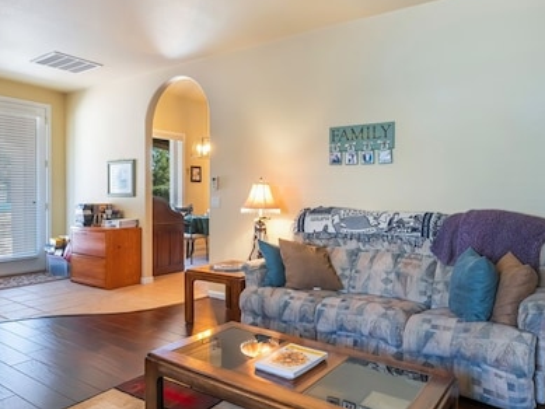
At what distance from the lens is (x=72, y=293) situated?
492 centimetres

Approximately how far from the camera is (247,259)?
4548 millimetres

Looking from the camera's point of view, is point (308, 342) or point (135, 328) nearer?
point (308, 342)

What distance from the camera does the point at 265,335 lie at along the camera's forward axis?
2326 millimetres

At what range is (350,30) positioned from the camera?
3809 mm

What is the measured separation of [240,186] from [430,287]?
92.0 inches

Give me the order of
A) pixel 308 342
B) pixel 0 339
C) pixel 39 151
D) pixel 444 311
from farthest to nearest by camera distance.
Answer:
pixel 39 151 → pixel 0 339 → pixel 444 311 → pixel 308 342

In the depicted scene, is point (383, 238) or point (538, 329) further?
point (383, 238)

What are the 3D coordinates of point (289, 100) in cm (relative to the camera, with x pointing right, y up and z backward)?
(17, 102, -420)

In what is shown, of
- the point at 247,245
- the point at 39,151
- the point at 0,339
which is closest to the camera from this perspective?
the point at 0,339

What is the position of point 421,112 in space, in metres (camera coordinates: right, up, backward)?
(1.21, 0.75, -3.46)

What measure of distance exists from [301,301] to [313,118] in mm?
1855

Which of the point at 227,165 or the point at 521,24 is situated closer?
the point at 521,24

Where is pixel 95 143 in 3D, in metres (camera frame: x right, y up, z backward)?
(-2.53, 0.87, -6.15)

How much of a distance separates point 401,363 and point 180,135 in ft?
20.9

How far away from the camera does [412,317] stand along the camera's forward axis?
8.51ft

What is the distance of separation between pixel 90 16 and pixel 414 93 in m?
2.80

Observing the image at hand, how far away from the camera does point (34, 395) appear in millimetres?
2413

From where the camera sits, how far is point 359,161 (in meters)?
3.77

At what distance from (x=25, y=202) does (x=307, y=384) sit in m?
5.82

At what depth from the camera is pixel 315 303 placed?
2.95 metres

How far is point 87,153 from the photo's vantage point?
6287 mm

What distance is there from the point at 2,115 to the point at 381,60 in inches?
202
